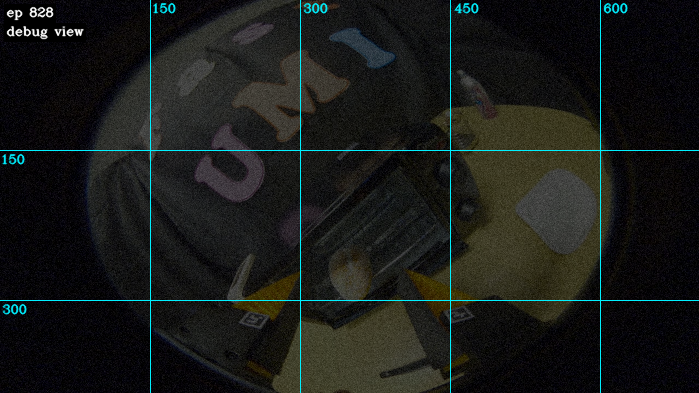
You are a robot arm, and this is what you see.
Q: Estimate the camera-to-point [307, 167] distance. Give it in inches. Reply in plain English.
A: I'd estimate 24.0 inches.
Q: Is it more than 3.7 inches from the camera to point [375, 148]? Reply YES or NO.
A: YES
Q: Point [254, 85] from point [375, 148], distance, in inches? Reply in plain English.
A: 23.9 inches or so.
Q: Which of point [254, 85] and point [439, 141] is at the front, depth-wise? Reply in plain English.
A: Point [439, 141] is closer to the camera.
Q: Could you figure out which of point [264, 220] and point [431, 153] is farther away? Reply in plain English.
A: It would be point [264, 220].
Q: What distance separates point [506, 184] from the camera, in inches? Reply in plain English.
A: Around 9.6 inches.
